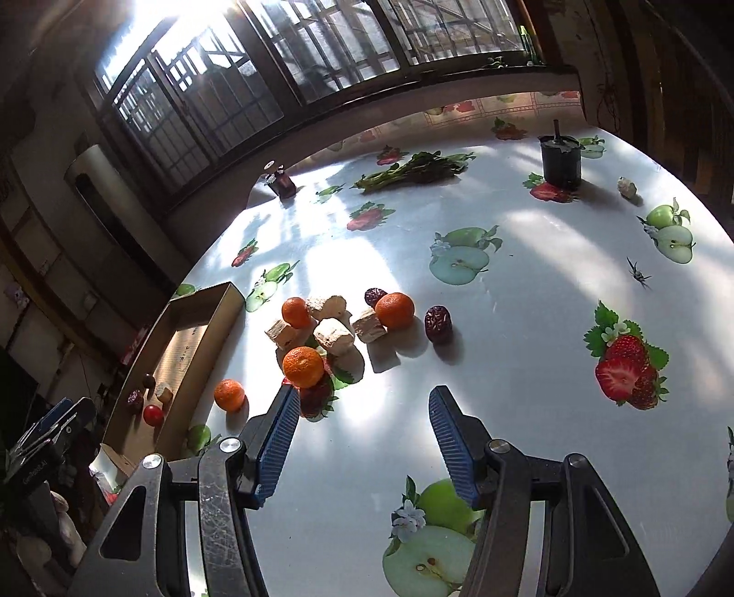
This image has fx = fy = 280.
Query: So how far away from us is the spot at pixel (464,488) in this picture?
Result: Roughly 0.068 m
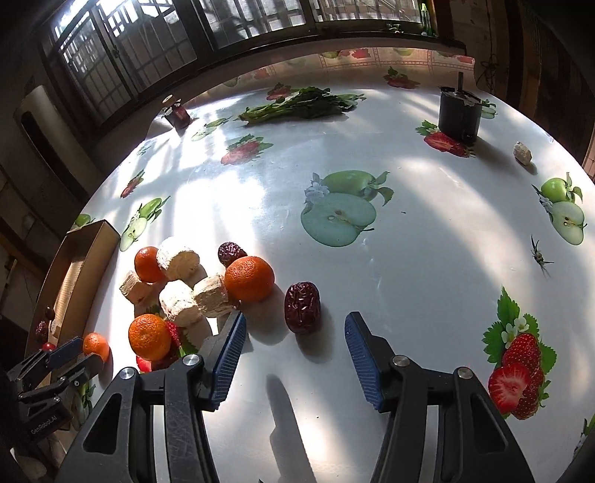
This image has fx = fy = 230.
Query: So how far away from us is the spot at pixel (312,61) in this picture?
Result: Roughly 0.375 m
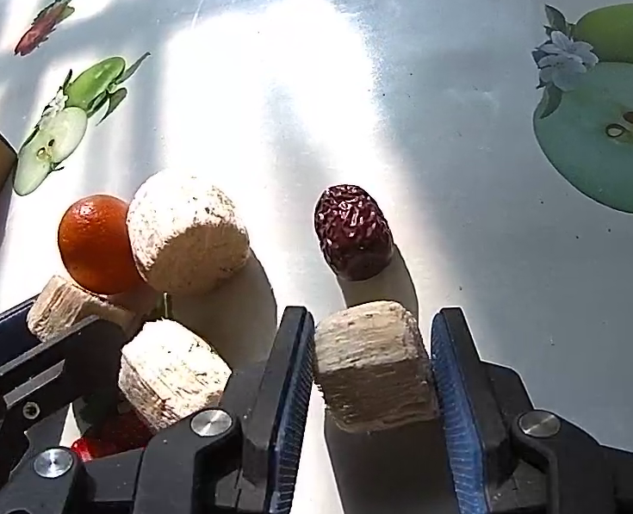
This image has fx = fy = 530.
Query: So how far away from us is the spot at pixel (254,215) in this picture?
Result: Roughly 0.171 m
